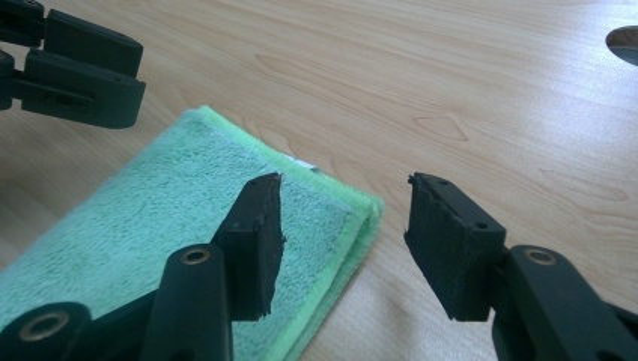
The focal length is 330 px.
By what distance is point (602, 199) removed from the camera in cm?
15.2

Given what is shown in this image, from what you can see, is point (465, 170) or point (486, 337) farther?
point (465, 170)

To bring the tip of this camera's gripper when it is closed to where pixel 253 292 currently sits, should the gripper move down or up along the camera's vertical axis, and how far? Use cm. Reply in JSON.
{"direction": "down", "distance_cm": 1.9}

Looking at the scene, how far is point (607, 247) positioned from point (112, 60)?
9.59 inches

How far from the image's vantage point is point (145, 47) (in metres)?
0.258

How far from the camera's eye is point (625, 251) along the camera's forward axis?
0.138m

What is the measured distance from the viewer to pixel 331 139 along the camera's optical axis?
0.187 metres

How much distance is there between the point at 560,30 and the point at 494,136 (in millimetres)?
120

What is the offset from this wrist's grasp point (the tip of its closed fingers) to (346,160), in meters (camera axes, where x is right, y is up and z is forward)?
(0.007, 0.017, 0.065)

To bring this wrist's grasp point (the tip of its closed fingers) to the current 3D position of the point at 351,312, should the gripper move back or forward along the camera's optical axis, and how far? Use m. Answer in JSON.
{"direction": "forward", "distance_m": 0.020}

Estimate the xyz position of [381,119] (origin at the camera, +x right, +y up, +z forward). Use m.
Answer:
(0.037, 0.036, 0.192)

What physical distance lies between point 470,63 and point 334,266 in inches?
6.69

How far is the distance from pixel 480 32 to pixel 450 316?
0.227 meters

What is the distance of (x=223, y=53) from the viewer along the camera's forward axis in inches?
9.64

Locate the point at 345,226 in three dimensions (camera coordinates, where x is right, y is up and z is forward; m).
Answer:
(0.011, -0.019, 0.133)

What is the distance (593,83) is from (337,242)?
7.50 inches

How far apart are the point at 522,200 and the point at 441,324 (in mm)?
73

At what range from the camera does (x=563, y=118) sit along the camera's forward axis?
0.182 meters

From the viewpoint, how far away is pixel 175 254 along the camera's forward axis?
0.221ft

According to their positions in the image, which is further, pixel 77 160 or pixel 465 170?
pixel 77 160

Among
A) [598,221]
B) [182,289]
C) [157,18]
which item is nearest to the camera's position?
[182,289]

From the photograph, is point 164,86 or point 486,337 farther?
point 164,86

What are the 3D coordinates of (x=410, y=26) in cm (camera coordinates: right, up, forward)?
(6.9, 11.6, 24.6)

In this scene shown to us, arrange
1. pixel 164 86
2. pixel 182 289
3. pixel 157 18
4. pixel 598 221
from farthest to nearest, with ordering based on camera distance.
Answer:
pixel 157 18, pixel 164 86, pixel 598 221, pixel 182 289

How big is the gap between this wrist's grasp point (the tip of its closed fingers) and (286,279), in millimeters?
44

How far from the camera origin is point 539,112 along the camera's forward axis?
0.610 ft

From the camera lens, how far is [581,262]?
137mm
